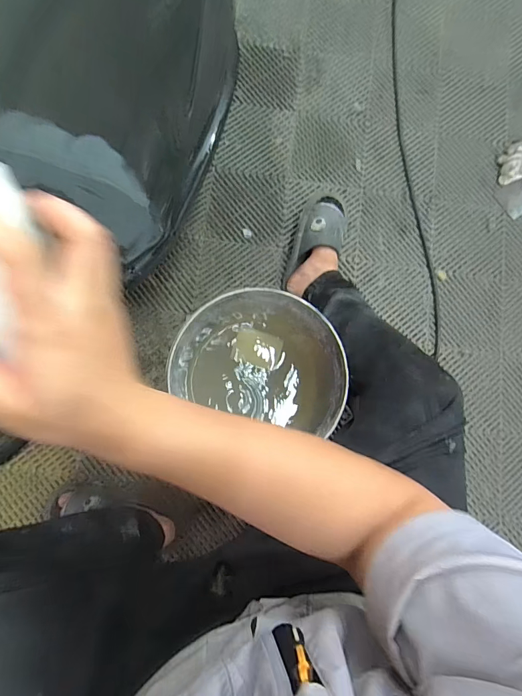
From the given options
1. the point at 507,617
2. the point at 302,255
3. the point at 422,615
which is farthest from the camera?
the point at 302,255

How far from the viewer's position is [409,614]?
0.759 ft

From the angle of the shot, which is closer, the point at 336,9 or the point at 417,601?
the point at 417,601

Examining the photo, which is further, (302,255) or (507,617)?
(302,255)

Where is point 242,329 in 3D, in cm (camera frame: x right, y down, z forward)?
(-4.0, -4.0, 82.7)

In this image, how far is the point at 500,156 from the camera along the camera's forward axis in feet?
3.36

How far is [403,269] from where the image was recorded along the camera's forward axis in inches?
40.06

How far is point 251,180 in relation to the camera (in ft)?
3.31

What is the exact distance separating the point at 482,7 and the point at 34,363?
140.7 cm

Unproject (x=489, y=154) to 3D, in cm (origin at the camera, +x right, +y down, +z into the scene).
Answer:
(61.7, -52.1, 103.0)

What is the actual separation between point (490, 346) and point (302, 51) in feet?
3.08

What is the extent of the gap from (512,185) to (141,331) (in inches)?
41.47

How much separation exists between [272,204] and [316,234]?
18.6 cm

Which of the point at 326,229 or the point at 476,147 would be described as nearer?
the point at 326,229

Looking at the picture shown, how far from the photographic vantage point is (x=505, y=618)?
0.20 m

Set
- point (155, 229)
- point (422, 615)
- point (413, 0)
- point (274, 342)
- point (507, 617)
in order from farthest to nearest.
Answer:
point (413, 0) → point (274, 342) → point (155, 229) → point (422, 615) → point (507, 617)

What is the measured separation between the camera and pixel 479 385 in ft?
3.30

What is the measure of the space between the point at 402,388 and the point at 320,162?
717 mm

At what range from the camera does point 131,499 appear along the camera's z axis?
832 mm

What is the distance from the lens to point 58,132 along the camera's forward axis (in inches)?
11.91

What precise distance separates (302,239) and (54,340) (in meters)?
0.78

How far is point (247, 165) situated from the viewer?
1009mm

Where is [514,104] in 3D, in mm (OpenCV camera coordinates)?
(683, -658, 1030)
